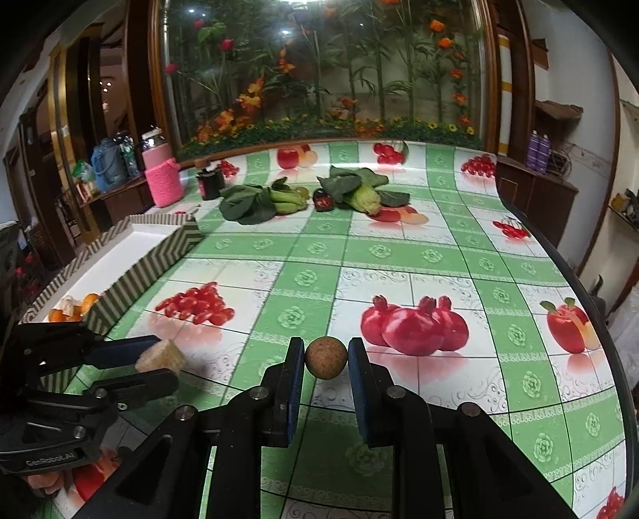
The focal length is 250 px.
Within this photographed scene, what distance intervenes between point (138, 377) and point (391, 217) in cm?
32.5

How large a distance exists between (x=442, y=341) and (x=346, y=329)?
0.241ft

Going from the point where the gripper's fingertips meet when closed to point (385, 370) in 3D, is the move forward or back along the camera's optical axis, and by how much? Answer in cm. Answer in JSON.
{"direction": "back", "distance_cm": 3.9}

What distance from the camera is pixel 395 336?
17.2cm

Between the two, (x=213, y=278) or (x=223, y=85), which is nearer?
(x=213, y=278)

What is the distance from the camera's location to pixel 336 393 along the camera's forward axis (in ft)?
0.465

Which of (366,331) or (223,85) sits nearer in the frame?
(366,331)

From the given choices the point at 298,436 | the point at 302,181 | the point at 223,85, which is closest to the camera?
the point at 298,436

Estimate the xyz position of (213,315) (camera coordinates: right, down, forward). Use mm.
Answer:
(-94, 29, 199)

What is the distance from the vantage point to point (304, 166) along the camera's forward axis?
0.470 meters

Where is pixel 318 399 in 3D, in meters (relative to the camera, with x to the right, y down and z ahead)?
(-0.002, 0.072, 0.140)

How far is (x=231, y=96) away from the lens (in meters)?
0.958

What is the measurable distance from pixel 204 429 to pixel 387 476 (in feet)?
0.326

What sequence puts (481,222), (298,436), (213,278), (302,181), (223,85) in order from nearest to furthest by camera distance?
(298,436) < (213,278) < (481,222) < (302,181) < (223,85)

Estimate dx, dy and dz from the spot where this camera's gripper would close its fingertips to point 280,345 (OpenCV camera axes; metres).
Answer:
(-0.031, 0.010, 0.044)

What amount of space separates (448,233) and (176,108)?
1.563 meters

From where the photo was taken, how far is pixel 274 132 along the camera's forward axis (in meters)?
1.081

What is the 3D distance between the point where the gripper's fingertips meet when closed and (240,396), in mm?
63

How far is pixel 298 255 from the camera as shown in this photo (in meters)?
0.259

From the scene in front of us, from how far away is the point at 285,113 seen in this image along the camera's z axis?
102.5 centimetres

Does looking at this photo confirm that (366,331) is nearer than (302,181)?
Yes

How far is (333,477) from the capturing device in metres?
0.101

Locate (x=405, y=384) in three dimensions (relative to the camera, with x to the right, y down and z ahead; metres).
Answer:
(0.054, 0.066, 0.142)

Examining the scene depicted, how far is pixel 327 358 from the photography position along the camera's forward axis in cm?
11.3

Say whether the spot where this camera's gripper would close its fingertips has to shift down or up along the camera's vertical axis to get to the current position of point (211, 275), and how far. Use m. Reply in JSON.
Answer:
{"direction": "up", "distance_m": 0.044}

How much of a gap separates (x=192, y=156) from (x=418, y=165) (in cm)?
131.9

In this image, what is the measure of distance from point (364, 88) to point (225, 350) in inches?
49.58
